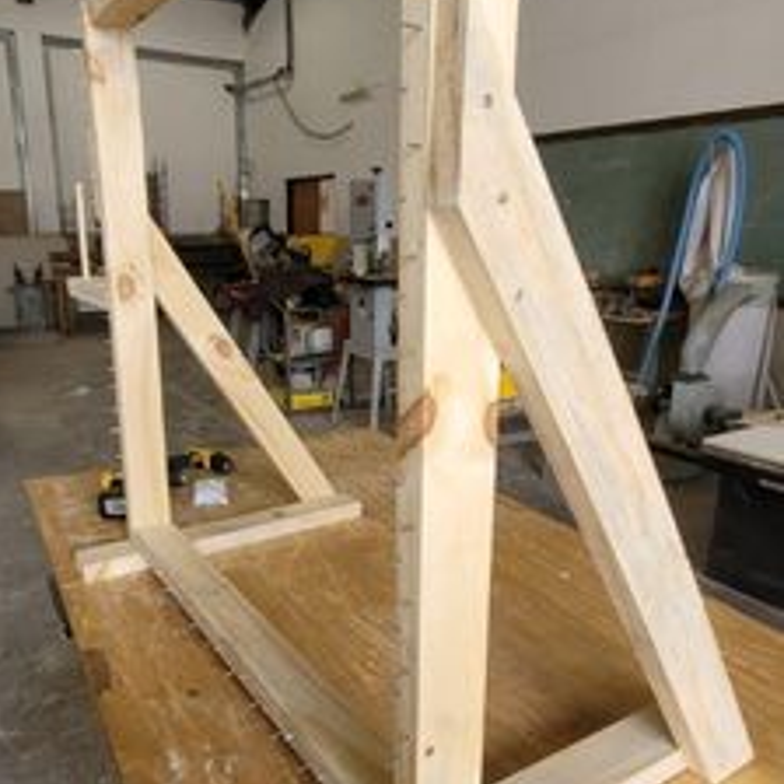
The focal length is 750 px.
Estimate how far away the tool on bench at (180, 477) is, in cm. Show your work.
Edge pixels: (96, 502), (233, 460)
Actual size: about 36.4 cm
Apparent size = sqrt((233 - 96)^2 + (502 - 460)^2) = 143 px
Distance from the camera = focal length * actual size / apparent size = 750 * 36.4 / 143 = 190.9 cm
